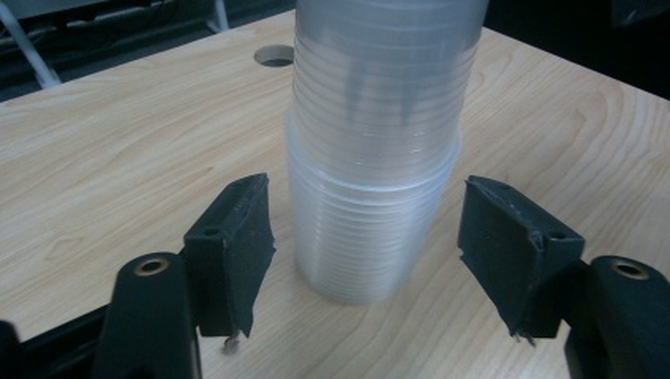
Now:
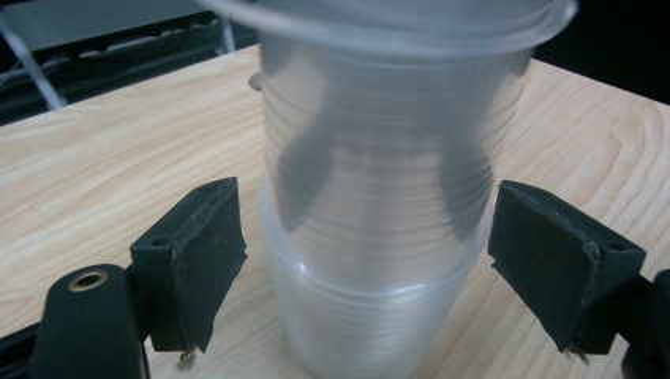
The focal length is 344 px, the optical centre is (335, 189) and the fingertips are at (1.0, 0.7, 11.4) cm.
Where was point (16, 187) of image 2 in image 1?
[51, 149]
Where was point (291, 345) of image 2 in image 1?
[303, 272]
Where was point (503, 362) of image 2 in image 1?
[473, 285]
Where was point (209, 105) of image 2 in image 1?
[219, 77]
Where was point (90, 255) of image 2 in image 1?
[128, 205]
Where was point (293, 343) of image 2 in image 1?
[305, 269]
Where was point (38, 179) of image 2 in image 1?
[70, 142]
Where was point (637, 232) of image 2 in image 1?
[588, 192]
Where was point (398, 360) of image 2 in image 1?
[390, 275]
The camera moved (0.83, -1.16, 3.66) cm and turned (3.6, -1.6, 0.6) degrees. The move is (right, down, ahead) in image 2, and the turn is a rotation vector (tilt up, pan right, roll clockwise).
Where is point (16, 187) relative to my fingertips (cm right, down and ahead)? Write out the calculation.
Match in image 1: (51, 149)
Lens distortion: small
Without the rotation = (51, 149) rotated by (-3.6, 1.6, -0.6) degrees = (68, 174)
Shift in x = 68 - 16 = 52 px
Pixels from centre = 68 - 335 = -267 px
Depth = (focal length · move right - pixels from centre · move ahead) / shift = (344 · 0.83 - (-267) · 3.66) / 52 = (285.52 - (-977.22)) / 52 = 1262.74 / 52 = 24.3 cm
Right of the camera ≈ -22.7 cm
Down from the camera ≈ -0.2 cm
Offset = (right, down, depth) - fingertips = (-22.7, -0.2, 24.3) - (1.0, 0.7, 11.4) = (-23.7, -0.9, 12.9) cm
Between the fingers? no
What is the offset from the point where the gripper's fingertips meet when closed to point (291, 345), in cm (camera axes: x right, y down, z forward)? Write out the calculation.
Match in image 1: (303, 272)
Lens distortion: small
Without the rotation = (303, 272) rotated by (-3.6, 1.6, -0.6) degrees = (313, 295)
Shift in y = 295 - 345 = -50 px
Pixels from centre = 295 - 189 = 106 px
Depth = (focal length · move down - pixels from centre · move ahead) / shift = (344 · (-1.16) - 106 · 3.66) / (-50) = (-399.04 - 387.96) / (-50) = -787 / (-50) = 15.7 cm
Right of the camera = (x - centre x) · depth / focal length = (291 - 335) · 15.7 / 344 = -2.0 cm
Down from the camera = (y - centre y) · depth / focal length = (345 - 189) · 15.7 / 344 = 7.1 cm
Offset = (right, down, depth) - fingertips = (-2.0, 7.1, 15.7) - (1.0, 0.7, 11.4) = (-3.0, 6.4, 4.3) cm
Between the fingers? no
